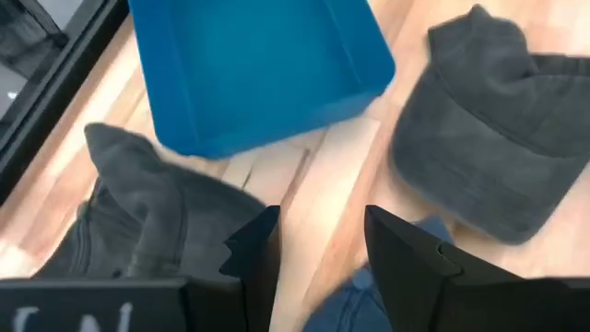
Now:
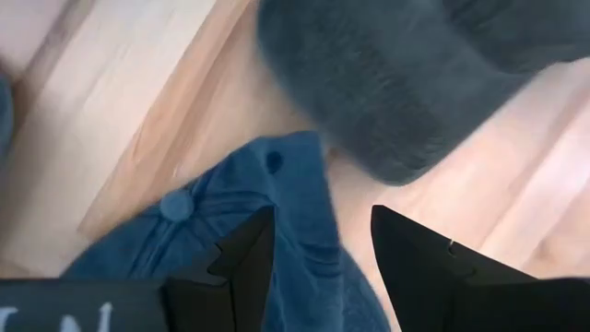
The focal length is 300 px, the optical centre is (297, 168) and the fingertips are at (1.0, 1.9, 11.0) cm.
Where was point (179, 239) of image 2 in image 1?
[365, 304]
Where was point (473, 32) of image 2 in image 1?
[527, 140]
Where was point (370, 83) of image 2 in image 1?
[471, 181]
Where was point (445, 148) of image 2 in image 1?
[541, 214]
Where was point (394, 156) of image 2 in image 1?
[502, 223]
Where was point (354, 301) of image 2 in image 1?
out of view
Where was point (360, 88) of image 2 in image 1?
[466, 185]
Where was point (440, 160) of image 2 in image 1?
[542, 224]
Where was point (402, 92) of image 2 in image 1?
[492, 182]
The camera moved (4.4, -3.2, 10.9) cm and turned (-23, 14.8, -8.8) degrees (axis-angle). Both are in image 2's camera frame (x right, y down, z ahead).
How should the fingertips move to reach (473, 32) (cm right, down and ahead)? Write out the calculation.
In image 1: (527, 140)
Lens distortion: small, but the point shifts too little to triangulate reliably
Depth ≈ 12.6 cm
Right of the camera = (x − centre x) × depth ÷ focal length = (473 − 297) × 12.6 ÷ 300 = 7.4 cm
Down from the camera = (y − centre y) × depth ÷ focal length = (32 − 168) × 12.6 ÷ 300 = -5.7 cm
Offset = (right, down, depth) − fingertips = (7.4, -5.7, 12.6) − (1.0, 1.9, 11.0) = (6.4, -7.6, 1.6) cm
Between the fingers? no
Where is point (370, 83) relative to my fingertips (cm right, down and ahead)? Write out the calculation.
In image 1: (471, 181)
Lens distortion: small, but the point shifts too little to triangulate reliably
Depth ≈ 13.1 cm
Right of the camera = (x − centre x) × depth ÷ focal length = (370 − 297) × 13.1 ÷ 300 = 3.2 cm
Down from the camera = (y − centre y) × depth ÷ focal length = (83 − 168) × 13.1 ÷ 300 = -3.7 cm
Offset = (right, down, depth) − fingertips = (3.2, -3.7, 13.1) − (1.0, 1.9, 11.0) = (2.2, -5.6, 2.1) cm
Between the fingers? no
